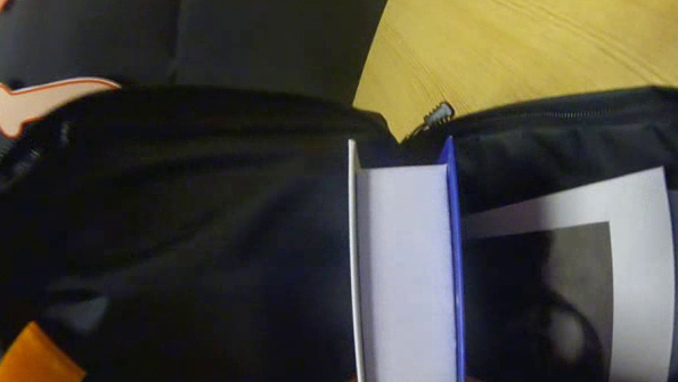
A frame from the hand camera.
The depth at the point at <358, 86> is 63 cm.
From the lens, the point at <357, 185> is about 13 cm away.
Looking through the camera, the point at <568, 62> is about 20 cm away.
